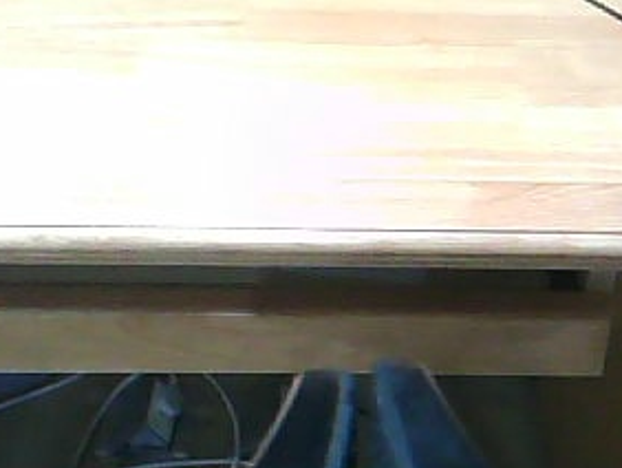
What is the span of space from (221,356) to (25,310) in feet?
0.358

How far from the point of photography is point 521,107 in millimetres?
638

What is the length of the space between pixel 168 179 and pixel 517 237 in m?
0.187

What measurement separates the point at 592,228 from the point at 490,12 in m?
0.227

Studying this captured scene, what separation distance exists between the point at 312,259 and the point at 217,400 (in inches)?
37.27

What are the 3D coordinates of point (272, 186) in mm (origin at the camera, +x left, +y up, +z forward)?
(20, 25, 582)

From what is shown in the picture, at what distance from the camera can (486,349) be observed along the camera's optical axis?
60.7 centimetres

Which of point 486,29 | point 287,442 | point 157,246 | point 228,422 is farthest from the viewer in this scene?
point 228,422

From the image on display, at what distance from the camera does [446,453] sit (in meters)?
0.097

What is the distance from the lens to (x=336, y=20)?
71.9cm

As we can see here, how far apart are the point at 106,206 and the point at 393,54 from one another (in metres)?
0.220

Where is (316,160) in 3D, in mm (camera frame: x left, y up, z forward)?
(-3, 41, 601)

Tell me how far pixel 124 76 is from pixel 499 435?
91.4cm

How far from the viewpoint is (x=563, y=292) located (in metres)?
0.603

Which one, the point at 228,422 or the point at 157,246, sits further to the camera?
the point at 228,422

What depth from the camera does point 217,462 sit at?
1394mm

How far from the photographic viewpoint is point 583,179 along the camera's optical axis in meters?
0.583

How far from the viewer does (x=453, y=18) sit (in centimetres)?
72.0

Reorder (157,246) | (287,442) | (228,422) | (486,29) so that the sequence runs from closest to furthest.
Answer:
(287,442) < (157,246) < (486,29) < (228,422)

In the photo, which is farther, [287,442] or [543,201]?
[543,201]

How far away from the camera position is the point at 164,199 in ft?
1.885

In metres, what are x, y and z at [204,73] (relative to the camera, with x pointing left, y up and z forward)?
(0.065, 0.099, 0.671)
